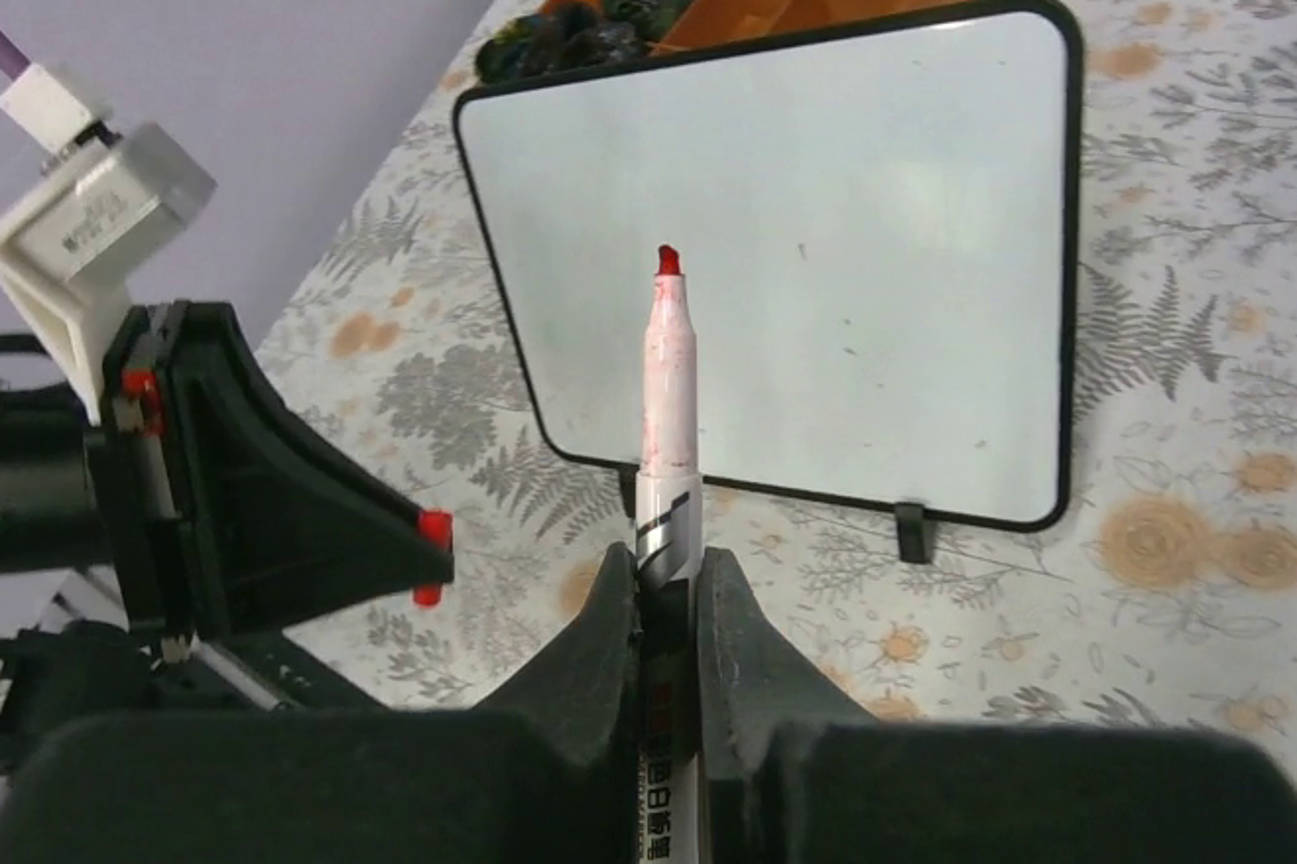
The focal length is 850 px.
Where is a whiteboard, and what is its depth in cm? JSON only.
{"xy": [845, 160], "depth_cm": 33.2}
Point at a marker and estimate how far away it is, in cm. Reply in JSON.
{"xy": [666, 483], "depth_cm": 12.5}
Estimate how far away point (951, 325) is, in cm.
34.2
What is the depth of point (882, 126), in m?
0.318
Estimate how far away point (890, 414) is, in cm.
37.8
